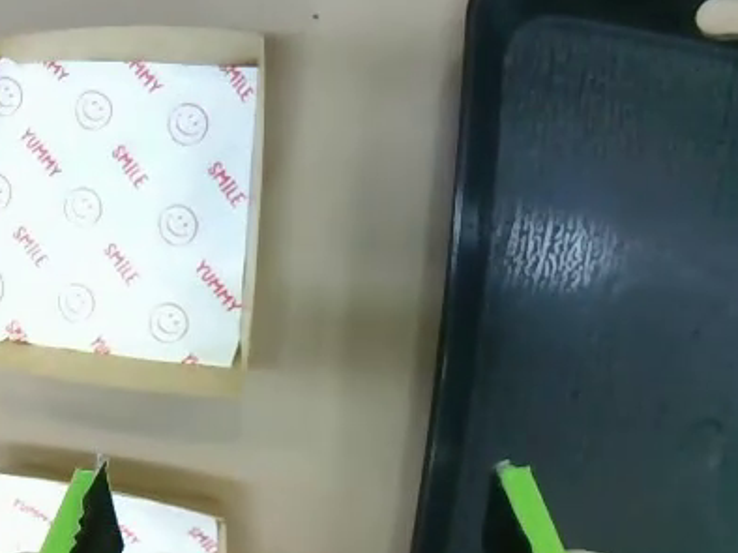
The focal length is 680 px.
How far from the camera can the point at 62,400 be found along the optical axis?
302mm

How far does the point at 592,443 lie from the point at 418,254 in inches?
4.59

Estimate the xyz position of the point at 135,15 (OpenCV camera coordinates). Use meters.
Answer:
(-0.100, -0.116, 0.272)

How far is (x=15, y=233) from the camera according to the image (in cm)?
28.8

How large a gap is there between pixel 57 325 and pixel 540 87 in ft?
0.79

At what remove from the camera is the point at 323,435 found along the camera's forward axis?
0.983ft

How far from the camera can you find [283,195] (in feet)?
0.93

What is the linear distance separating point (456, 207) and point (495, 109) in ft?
0.16

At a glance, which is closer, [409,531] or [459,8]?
[459,8]

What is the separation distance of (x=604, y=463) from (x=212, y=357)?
0.608 ft

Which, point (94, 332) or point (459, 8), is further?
point (94, 332)

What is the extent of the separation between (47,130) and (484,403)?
231 mm

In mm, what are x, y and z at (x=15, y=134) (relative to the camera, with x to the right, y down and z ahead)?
(-162, -68, 281)

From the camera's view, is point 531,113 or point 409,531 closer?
point 531,113

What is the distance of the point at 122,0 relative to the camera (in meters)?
0.27

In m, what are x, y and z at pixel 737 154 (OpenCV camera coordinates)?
(0.164, -0.054, 0.269)

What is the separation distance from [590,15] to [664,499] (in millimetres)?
221

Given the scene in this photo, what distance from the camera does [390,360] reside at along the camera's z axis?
0.962 ft

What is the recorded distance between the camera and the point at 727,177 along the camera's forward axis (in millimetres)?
270

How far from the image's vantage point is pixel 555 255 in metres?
0.28

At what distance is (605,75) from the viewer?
26.7 cm
